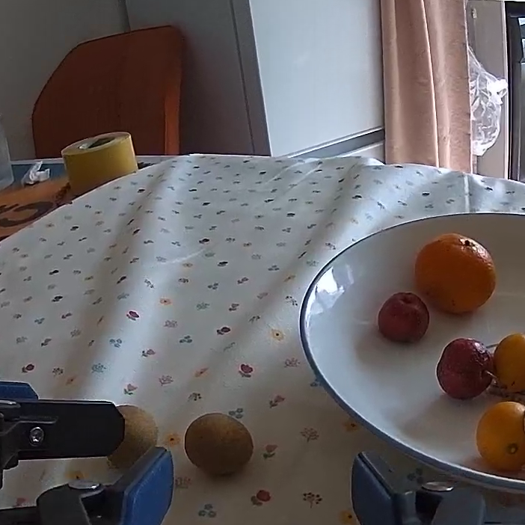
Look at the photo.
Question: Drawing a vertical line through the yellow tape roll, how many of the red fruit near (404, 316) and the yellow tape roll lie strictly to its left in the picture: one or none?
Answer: None.

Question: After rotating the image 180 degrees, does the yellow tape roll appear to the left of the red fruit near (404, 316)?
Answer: No.

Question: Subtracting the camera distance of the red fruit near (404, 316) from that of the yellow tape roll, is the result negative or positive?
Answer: Positive.

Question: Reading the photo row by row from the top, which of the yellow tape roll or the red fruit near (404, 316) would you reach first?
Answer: The yellow tape roll.

